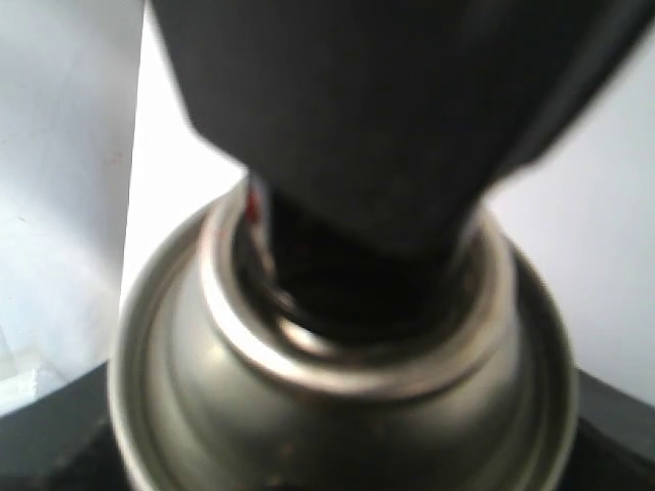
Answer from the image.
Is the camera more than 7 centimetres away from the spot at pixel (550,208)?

Yes

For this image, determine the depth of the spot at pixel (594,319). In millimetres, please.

Looks like 138 millimetres.

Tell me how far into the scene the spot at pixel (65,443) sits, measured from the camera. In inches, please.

The spot at pixel (65,443) sits about 2.6 inches away.

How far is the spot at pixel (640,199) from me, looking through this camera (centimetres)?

I'd say 12.4 centimetres.

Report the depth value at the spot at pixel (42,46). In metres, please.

0.405 metres, roughly.

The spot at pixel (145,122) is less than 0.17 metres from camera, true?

No

